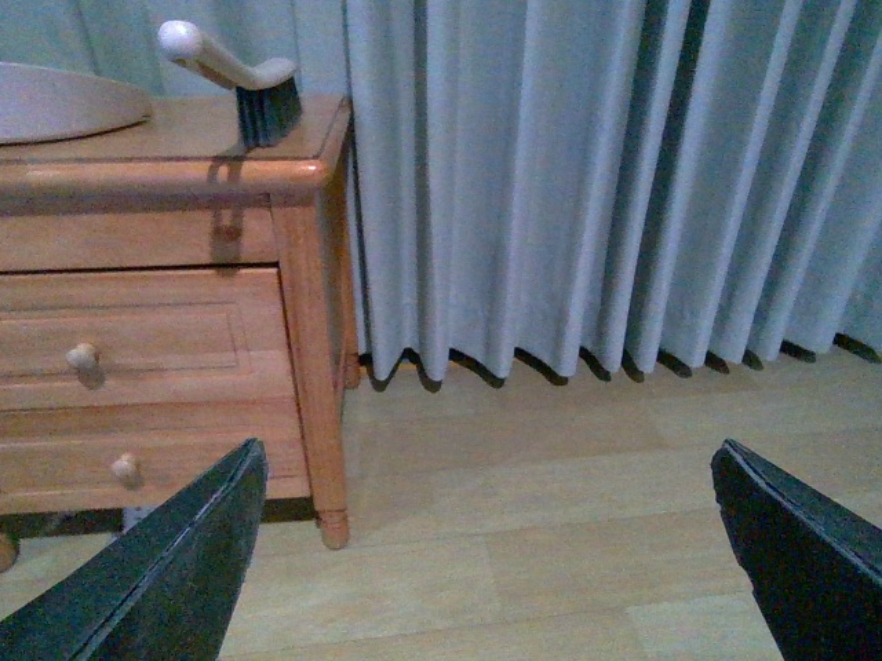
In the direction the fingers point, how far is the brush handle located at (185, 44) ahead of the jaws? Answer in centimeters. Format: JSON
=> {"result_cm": 34.6}
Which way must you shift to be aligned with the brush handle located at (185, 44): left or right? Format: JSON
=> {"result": "left"}
